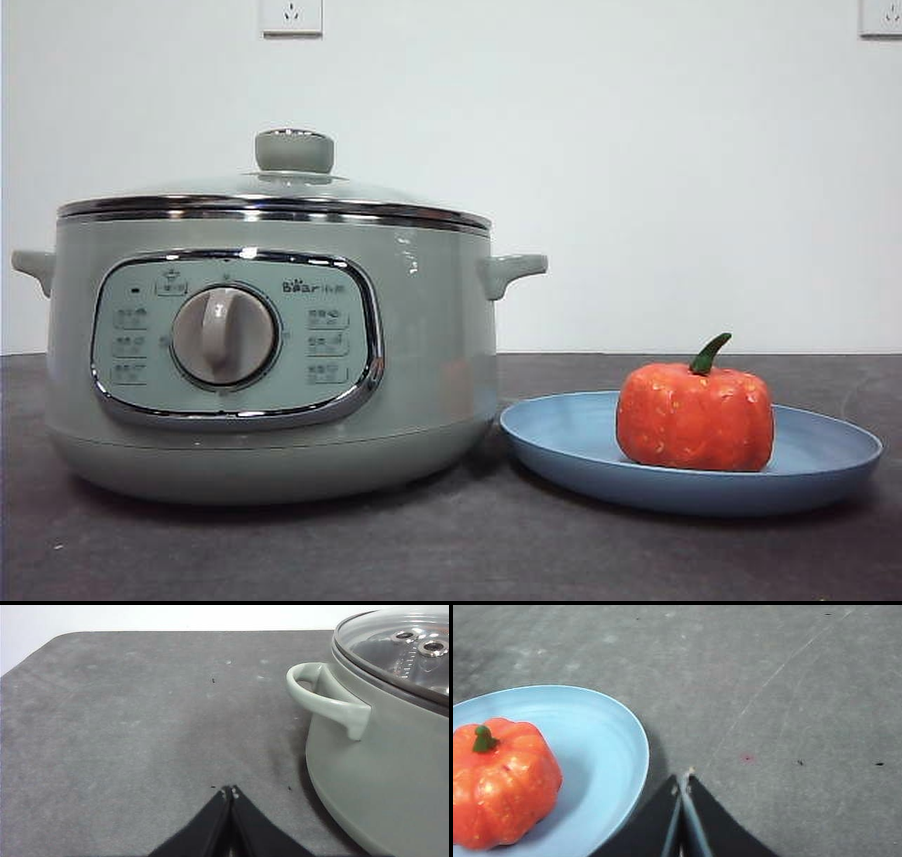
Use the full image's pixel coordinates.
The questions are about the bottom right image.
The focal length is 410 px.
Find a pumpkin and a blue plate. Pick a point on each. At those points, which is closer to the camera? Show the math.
Pumpkin: at (489, 782), depth ≈ 22.3 cm
Blue plate: at (607, 753), depth ≈ 30.8 cm
Comparison: 22.3 < 30.8
Closer: pumpkin
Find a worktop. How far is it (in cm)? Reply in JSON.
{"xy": [821, 670], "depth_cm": 38.1}
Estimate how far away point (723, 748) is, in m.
0.31
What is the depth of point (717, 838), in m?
0.09
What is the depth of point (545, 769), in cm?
24.5
